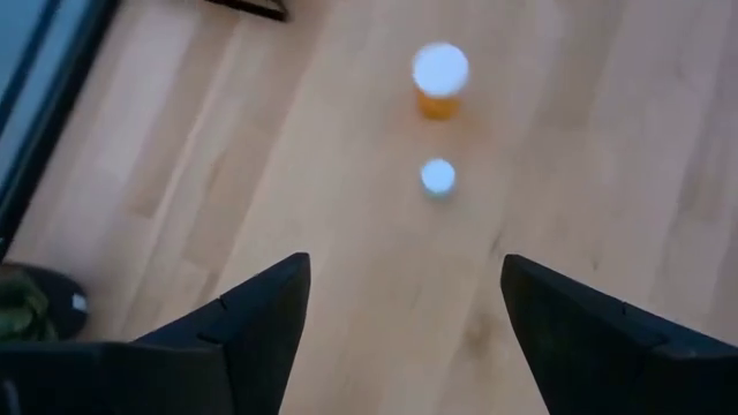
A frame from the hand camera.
### In the real world, how wide is the white cap near <439, 62>? Tell me briefly.
To fit around the white cap near <439, 62>, the fingers should spread 4.5 cm.

### Say the depth of the white cap near <439, 62>. Tell me briefly.
From where the picture was taken, the white cap near <439, 62> is about 30.6 cm away.

